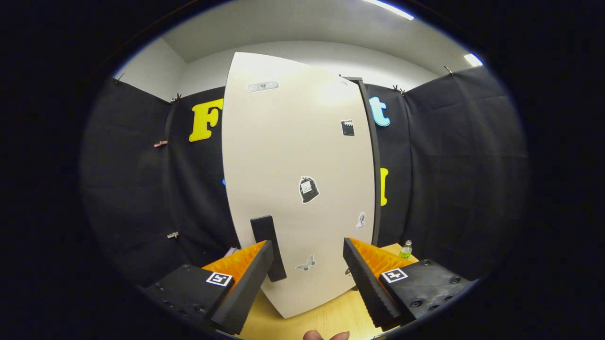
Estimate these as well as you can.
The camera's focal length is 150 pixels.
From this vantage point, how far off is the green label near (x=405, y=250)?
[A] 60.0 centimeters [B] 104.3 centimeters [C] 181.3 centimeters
A

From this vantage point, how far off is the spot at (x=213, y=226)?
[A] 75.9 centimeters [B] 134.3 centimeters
A

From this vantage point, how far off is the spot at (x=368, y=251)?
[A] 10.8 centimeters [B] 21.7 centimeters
A

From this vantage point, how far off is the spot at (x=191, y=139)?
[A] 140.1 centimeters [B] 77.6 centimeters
B

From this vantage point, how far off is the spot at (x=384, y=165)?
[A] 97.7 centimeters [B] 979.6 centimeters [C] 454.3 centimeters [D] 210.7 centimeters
A

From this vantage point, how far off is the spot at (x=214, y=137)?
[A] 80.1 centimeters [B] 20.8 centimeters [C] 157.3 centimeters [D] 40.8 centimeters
A

